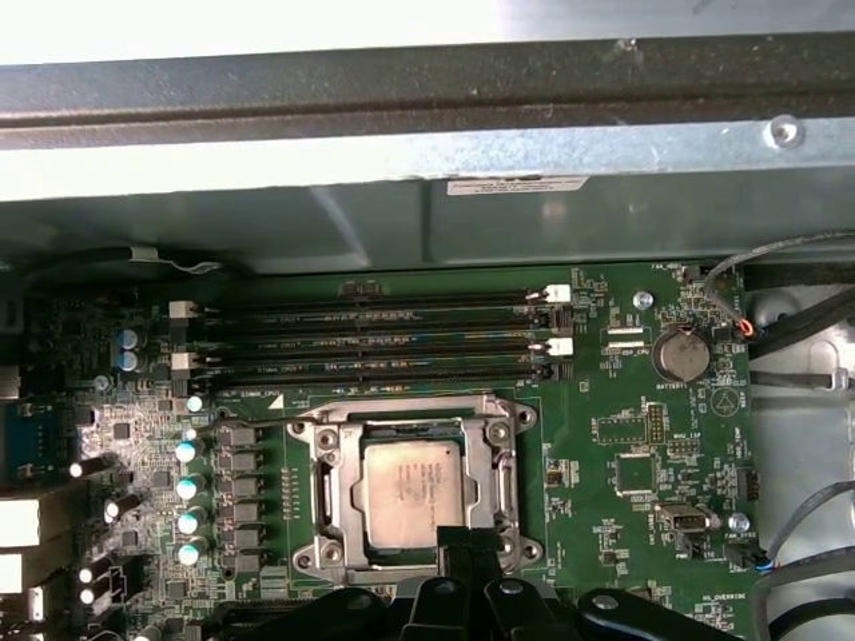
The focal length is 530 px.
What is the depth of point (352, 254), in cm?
18.5
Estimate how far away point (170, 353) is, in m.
0.22
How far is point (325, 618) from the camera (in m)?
0.10
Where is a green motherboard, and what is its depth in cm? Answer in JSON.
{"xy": [629, 454], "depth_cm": 22.0}
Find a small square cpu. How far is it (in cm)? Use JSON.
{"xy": [416, 493], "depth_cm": 21.1}
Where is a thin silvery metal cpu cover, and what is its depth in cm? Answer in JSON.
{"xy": [325, 498], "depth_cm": 21.5}
